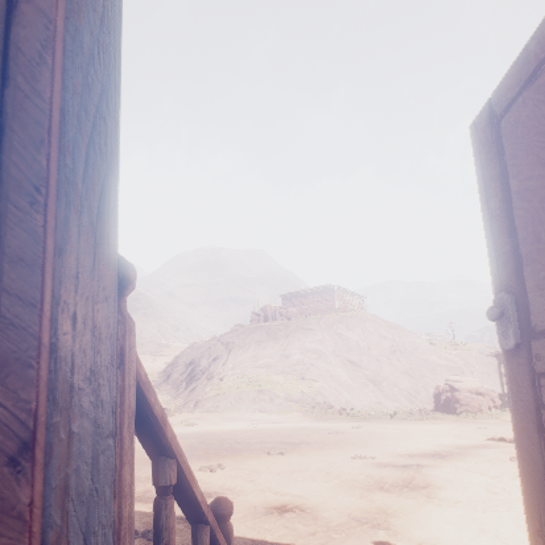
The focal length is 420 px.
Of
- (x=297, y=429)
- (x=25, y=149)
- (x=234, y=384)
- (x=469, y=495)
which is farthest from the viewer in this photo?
(x=234, y=384)

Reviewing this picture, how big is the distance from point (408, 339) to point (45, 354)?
3781 centimetres

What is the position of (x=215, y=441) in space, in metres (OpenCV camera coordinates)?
(-2.01, 5.96, 14.09)

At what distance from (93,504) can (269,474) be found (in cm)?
859

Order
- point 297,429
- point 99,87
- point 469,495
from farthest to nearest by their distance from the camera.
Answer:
point 297,429, point 469,495, point 99,87

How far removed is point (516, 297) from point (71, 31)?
208cm

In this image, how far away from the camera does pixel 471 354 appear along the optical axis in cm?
4076

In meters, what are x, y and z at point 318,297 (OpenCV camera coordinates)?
(5.76, 3.62, 55.38)

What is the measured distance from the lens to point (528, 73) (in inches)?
78.5

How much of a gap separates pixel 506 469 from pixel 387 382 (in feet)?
78.7

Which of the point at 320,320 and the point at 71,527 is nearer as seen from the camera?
the point at 71,527

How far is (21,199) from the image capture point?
1.75 ft

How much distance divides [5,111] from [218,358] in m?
36.0

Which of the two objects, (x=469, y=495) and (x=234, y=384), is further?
(x=234, y=384)

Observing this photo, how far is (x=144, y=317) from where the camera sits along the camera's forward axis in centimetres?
6482

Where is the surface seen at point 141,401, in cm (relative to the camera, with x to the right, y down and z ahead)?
(-31, 31, 95)

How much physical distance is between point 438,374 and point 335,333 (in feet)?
28.0

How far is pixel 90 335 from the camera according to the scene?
2.21 feet

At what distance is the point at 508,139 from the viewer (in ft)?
7.07

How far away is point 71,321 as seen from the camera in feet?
2.02

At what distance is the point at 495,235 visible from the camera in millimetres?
2281

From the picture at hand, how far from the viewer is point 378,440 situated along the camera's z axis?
13.5 m
